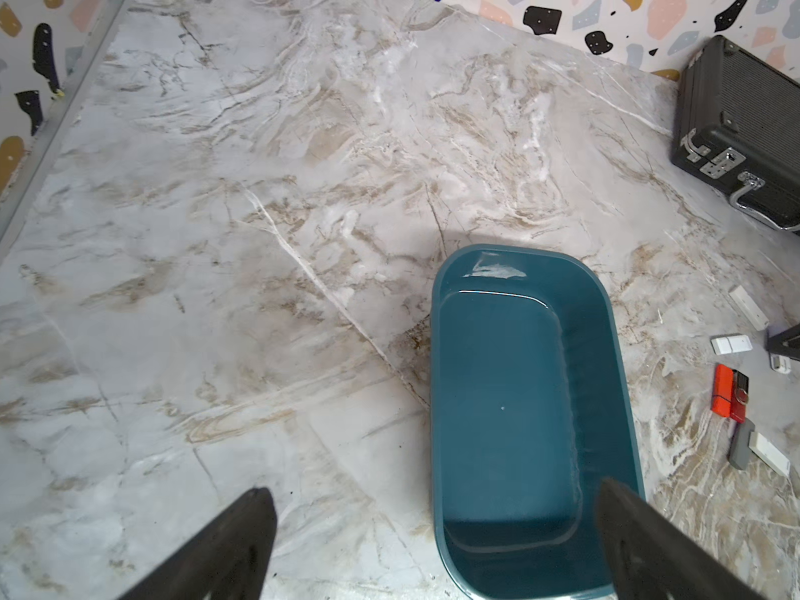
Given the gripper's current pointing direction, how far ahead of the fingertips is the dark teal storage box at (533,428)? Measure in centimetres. 16.9 cm in the pointing direction.
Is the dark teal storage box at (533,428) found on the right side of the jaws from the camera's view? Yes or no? yes
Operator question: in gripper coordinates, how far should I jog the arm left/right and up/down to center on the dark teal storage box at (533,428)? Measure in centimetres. Move the gripper 8.9 cm right and 14.6 cm down.
